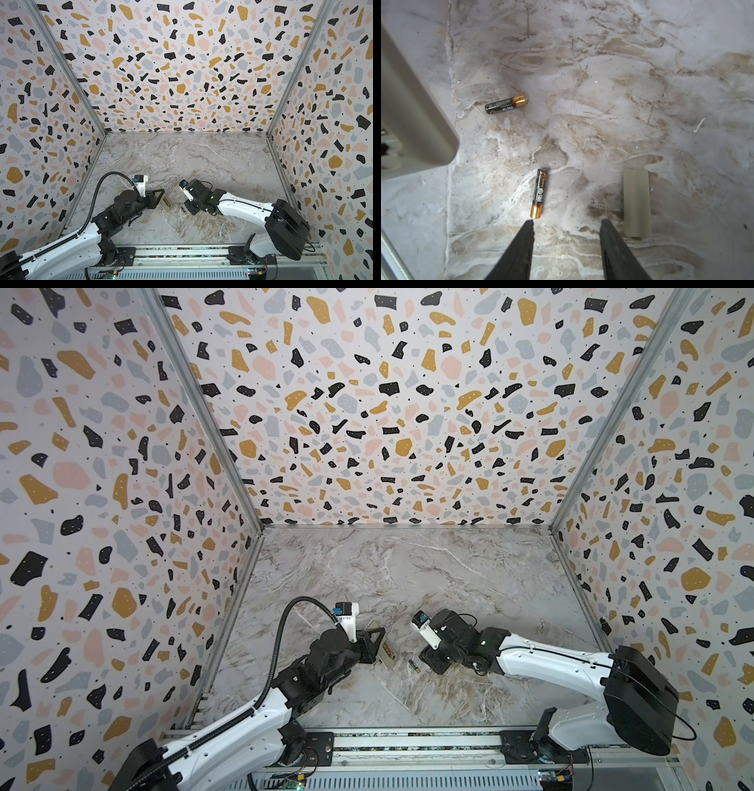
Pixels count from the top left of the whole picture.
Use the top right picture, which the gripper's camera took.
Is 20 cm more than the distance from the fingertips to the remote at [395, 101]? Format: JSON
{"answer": true}
